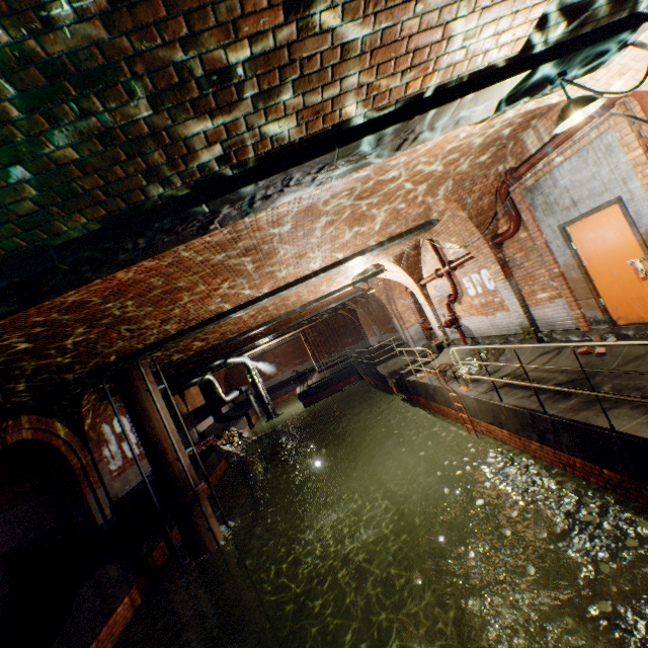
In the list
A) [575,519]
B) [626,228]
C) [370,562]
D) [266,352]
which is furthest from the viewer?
[266,352]

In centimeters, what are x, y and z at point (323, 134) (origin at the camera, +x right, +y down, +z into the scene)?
(0, -164, 281)

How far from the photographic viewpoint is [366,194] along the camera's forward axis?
219 inches

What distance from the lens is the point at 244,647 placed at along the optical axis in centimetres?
882

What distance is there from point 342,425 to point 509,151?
21.7m

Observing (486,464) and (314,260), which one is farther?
(486,464)

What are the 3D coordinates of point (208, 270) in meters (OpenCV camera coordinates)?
(-2.01, -0.92, 5.62)

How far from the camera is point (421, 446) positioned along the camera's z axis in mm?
16328

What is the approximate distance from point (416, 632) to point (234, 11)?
12574 millimetres

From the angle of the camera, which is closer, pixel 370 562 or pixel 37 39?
pixel 37 39

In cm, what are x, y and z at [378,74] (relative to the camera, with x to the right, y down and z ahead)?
(42, -195, 253)

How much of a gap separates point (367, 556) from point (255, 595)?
4.46m

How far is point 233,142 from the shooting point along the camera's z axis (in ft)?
8.18

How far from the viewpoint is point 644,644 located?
221 inches

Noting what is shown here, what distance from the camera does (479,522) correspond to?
10453 mm

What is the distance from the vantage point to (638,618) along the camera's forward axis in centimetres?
577

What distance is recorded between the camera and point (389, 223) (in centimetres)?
735

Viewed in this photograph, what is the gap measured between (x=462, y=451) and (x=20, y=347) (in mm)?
11547

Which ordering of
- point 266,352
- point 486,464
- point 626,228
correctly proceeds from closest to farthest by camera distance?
1. point 626,228
2. point 486,464
3. point 266,352

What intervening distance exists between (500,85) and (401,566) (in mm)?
13358

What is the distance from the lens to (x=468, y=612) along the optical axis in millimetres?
8359

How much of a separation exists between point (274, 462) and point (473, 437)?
21.3 m

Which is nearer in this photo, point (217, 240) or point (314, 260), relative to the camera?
point (217, 240)
